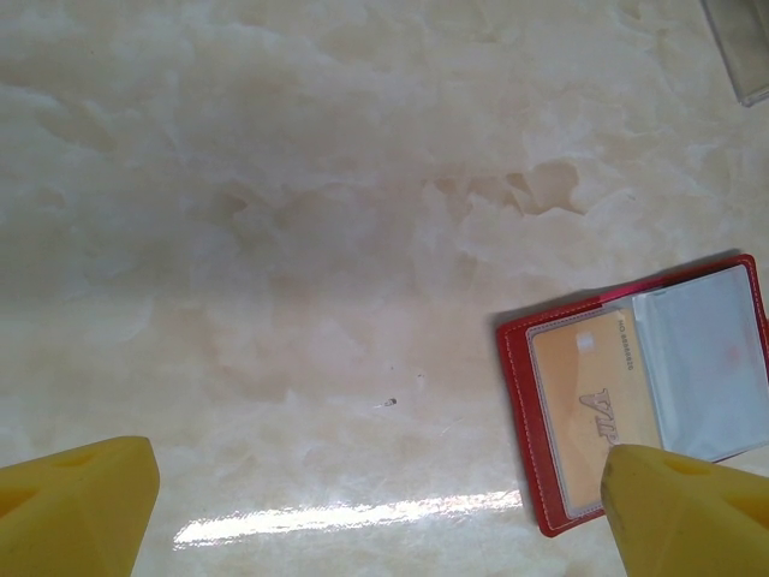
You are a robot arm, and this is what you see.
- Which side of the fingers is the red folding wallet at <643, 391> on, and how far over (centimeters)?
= right 13.0
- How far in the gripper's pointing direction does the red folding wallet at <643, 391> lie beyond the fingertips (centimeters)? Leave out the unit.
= 11.8
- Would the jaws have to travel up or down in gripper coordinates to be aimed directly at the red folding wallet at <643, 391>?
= down
